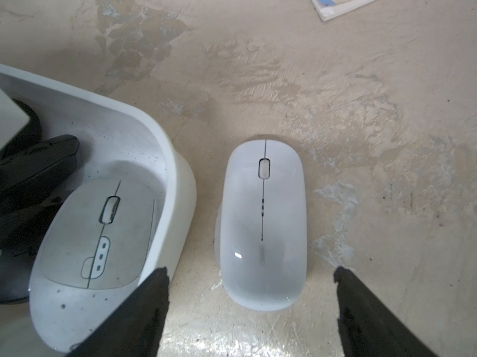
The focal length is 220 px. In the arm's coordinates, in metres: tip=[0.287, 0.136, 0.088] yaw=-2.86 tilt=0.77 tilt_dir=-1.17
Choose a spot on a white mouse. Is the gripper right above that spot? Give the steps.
White mouse: pixel (264, 222)
Spot straight below the gripper: (261, 267)
Gap right in the picture: about 0.002 m
Gap up in the picture: about 0.025 m
Picture right, in the arm's axes = (cos(yaw), sin(yaw)) = (cos(-2.86), sin(-2.86)) = (-0.961, -0.278)
Picture up, in the arm's axes = (-sin(yaw), cos(yaw)) = (0.278, -0.961)
Move = gap right * picture right + gap up * picture up = 0.002 * (-0.961, -0.278) + 0.025 * (0.278, -0.961) = (0.005, -0.025) m
Target = tip + move = (0.287, 0.136) + (0.005, -0.025) = (0.292, 0.111) m
Distance to move = sqrt(0.005^2 + (-0.025)^2) = 0.025 m
Lined up (within 0.02 m)? 0.025 >= 0.02, so no
